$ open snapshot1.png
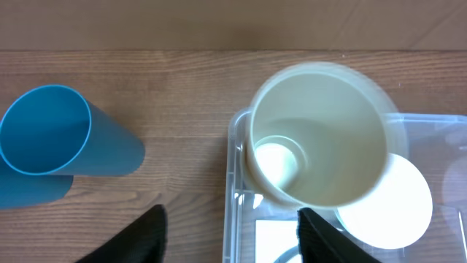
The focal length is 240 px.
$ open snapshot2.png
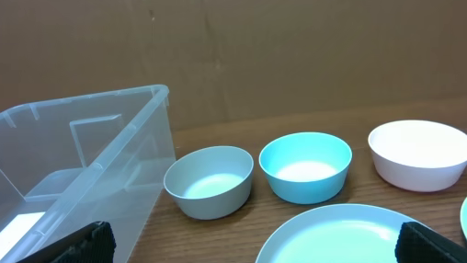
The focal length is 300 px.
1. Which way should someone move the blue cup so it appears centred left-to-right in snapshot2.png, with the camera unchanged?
left
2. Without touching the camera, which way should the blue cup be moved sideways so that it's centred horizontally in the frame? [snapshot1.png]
right
